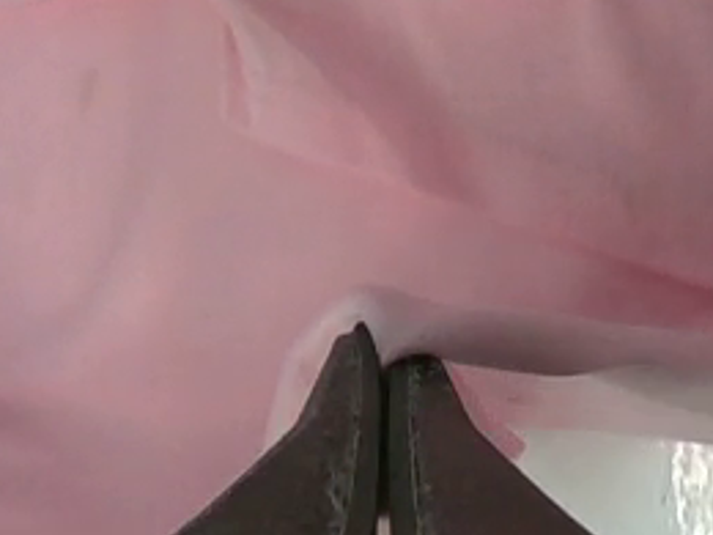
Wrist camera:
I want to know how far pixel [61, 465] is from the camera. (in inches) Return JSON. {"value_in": 15}
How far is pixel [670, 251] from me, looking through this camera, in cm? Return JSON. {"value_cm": 24}
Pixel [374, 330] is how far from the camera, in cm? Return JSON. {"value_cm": 14}
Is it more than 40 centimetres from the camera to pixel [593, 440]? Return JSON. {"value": false}
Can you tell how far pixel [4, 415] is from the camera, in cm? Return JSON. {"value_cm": 40}
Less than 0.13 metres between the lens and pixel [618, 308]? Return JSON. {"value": false}
